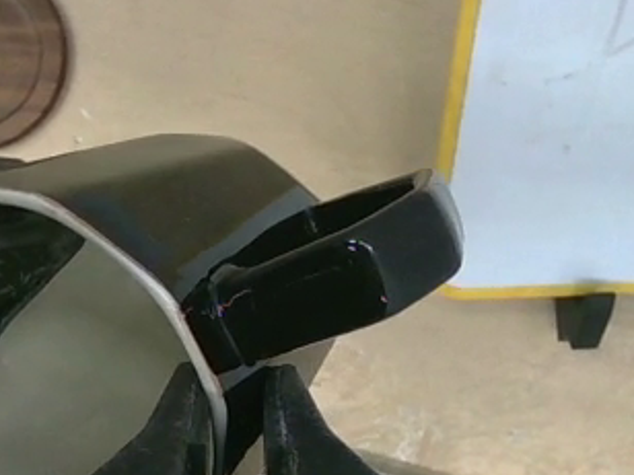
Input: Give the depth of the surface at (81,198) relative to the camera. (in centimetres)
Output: roughly 12.8 centimetres
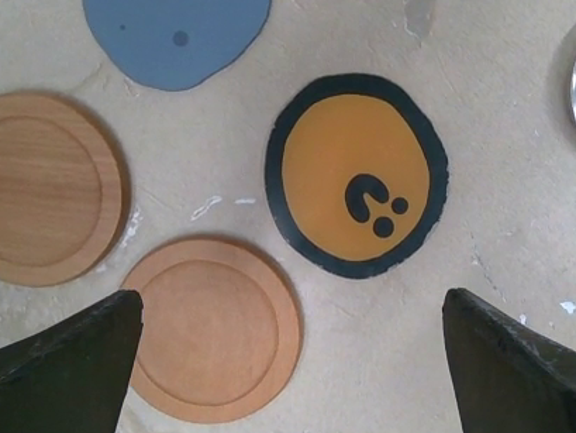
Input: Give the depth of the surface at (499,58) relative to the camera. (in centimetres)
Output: roughly 23.5 centimetres
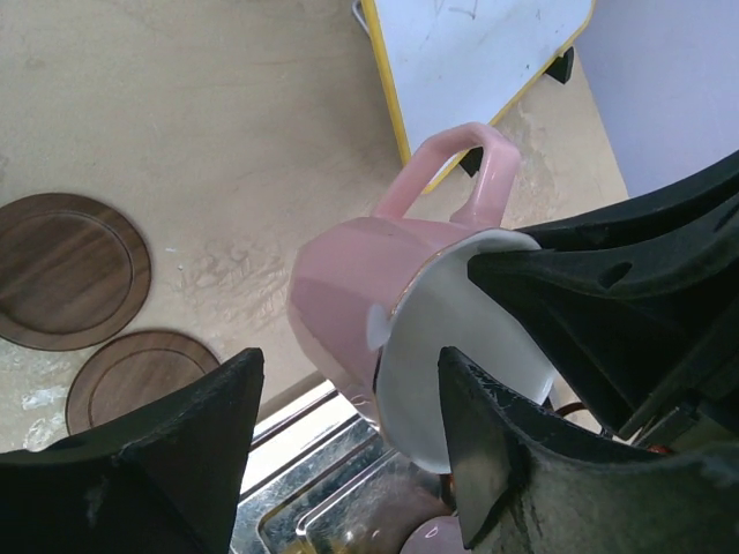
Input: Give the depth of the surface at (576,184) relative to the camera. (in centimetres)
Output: roughly 47.0 centimetres
